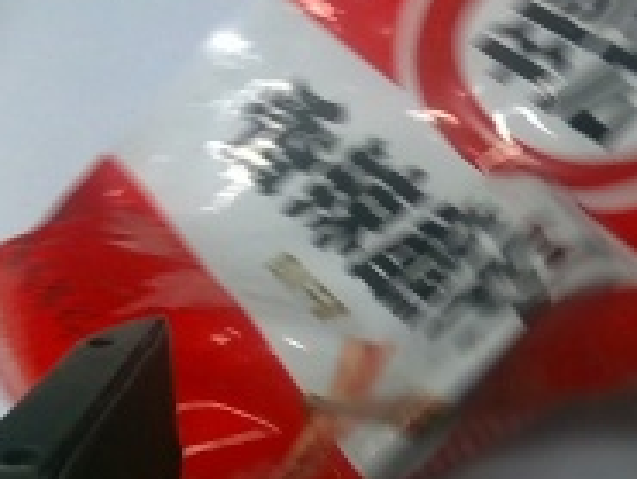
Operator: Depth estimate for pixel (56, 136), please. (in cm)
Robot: 22.8 cm
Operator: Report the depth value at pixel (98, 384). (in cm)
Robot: 8.1 cm
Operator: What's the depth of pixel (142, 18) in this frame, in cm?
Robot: 22.8 cm
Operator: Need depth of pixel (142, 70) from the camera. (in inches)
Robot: 8.6 in
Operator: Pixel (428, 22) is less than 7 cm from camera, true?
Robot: Nope
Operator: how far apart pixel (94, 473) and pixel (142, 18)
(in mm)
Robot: 179 mm
